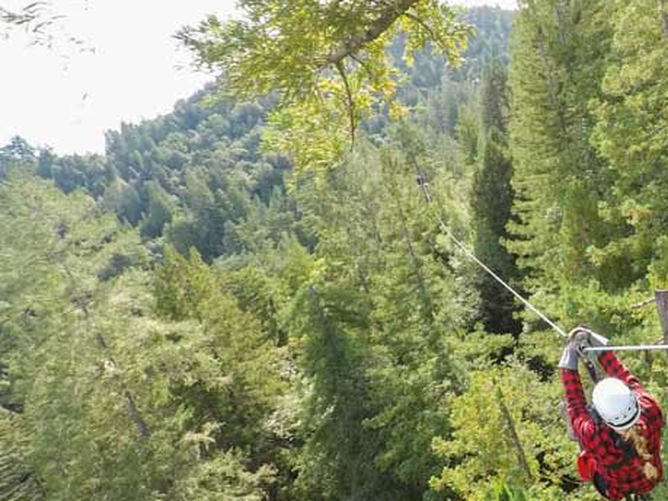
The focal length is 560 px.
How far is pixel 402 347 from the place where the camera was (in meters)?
20.7

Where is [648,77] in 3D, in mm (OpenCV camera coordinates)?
(6814, -3774, 10828)

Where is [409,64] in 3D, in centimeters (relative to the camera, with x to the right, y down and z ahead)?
(73, -166, 502)

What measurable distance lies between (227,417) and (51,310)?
10255 millimetres

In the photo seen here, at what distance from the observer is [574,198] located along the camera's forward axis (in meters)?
15.7

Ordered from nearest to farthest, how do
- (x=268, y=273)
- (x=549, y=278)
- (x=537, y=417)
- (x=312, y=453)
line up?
(x=537, y=417) < (x=549, y=278) < (x=312, y=453) < (x=268, y=273)

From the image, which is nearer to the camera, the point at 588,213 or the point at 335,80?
the point at 335,80

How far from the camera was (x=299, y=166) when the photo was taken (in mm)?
5193

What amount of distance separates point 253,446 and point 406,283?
11.3m

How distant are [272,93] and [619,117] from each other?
9.64 metres

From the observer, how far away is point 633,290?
10.0 meters

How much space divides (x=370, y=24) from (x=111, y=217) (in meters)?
16.6

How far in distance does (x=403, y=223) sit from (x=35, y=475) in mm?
23479

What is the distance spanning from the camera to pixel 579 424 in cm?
509

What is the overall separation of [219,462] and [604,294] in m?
13.4

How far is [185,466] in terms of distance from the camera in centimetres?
1779

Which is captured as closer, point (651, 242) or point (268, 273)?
point (651, 242)

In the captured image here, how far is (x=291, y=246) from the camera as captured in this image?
33991 mm

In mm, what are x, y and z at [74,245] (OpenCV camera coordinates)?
(-7614, -183, 20880)

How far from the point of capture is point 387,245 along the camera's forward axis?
867 inches

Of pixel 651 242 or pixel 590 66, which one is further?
pixel 590 66

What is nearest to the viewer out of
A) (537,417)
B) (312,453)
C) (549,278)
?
(537,417)

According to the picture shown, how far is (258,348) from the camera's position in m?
28.7
